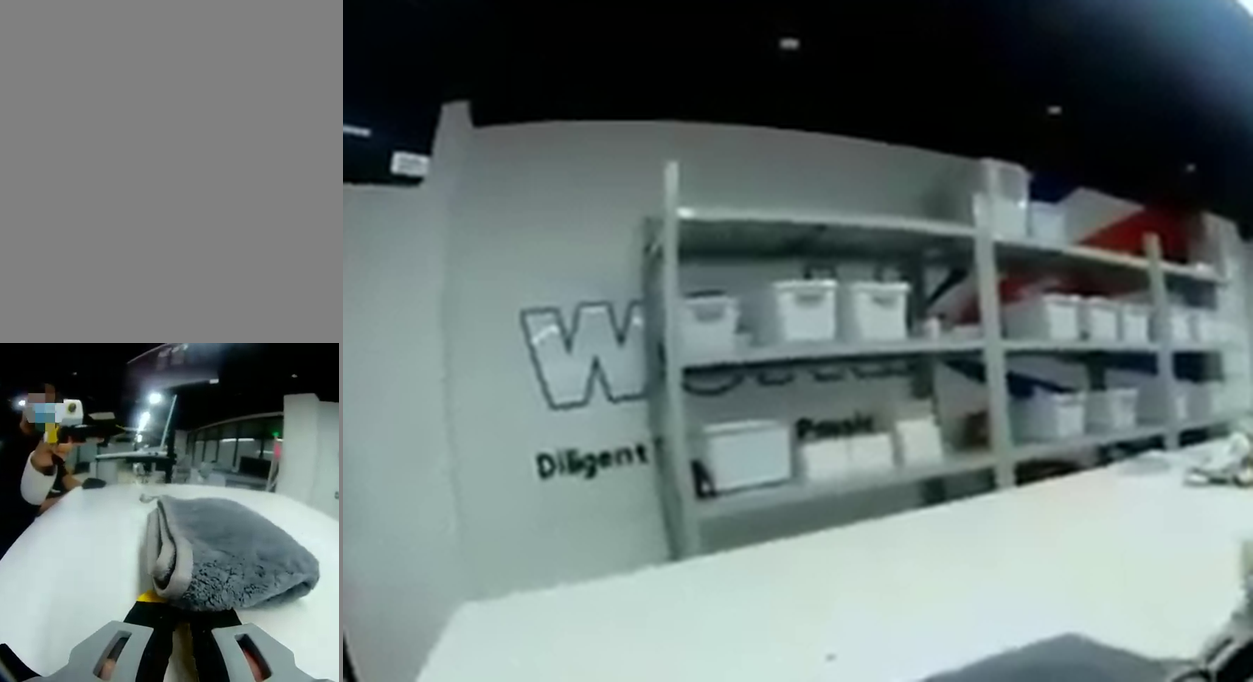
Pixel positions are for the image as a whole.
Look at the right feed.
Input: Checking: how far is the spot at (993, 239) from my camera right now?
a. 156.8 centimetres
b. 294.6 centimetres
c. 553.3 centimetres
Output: b
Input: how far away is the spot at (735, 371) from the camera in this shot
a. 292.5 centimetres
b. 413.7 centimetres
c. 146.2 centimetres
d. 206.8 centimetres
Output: a
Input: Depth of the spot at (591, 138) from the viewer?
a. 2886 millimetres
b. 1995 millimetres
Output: a
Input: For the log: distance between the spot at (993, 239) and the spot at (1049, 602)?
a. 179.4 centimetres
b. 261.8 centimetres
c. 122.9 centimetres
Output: b
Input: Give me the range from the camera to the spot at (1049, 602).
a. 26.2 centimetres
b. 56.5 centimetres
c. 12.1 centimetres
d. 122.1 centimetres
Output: b
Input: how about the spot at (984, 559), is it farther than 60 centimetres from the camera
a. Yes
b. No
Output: a
